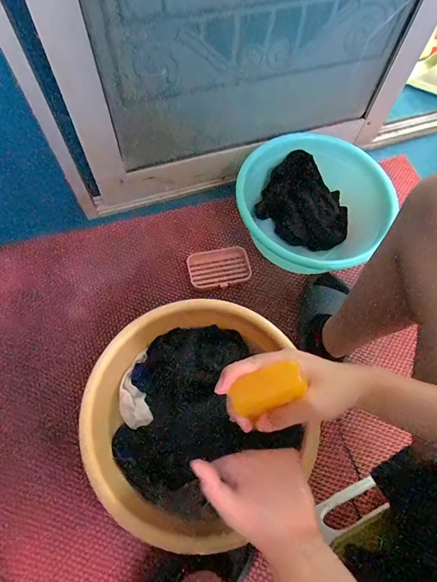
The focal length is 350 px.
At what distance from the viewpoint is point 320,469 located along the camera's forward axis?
0.648 meters

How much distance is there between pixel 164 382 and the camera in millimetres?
628

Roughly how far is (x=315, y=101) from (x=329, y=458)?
0.745 metres

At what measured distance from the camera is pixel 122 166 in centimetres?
72.5

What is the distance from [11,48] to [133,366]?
1.652ft

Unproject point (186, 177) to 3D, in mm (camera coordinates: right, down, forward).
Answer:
(-73, -256, 795)

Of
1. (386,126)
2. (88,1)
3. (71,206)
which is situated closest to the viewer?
(88,1)

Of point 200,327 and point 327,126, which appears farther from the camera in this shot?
point 327,126

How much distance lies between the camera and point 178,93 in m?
0.648

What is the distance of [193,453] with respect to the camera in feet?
1.897

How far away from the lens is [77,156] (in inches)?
26.09

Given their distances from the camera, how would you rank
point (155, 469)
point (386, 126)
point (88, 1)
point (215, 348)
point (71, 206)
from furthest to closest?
point (386, 126) → point (71, 206) → point (215, 348) → point (155, 469) → point (88, 1)

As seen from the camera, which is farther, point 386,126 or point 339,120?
point 386,126

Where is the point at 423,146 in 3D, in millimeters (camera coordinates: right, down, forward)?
(551, -387, 949)

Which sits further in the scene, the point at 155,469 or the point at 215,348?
the point at 215,348

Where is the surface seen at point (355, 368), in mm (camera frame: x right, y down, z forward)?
(127, 71, 327)

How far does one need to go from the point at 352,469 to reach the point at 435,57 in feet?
3.474

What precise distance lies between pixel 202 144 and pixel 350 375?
0.624m

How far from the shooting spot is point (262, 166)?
0.791 meters

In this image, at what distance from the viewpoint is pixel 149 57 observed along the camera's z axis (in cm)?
56.3

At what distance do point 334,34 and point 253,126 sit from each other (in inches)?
8.60

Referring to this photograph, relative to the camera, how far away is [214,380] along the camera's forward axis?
0.635 meters

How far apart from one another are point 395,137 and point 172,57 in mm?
647
